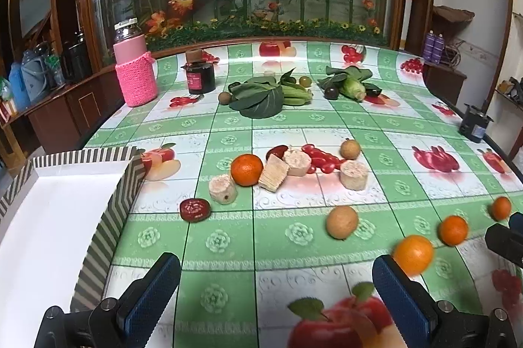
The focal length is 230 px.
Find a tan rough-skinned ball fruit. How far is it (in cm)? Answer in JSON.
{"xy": [340, 224], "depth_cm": 17.9}
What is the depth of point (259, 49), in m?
0.493
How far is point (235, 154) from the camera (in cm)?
27.2
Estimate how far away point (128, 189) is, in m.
0.201
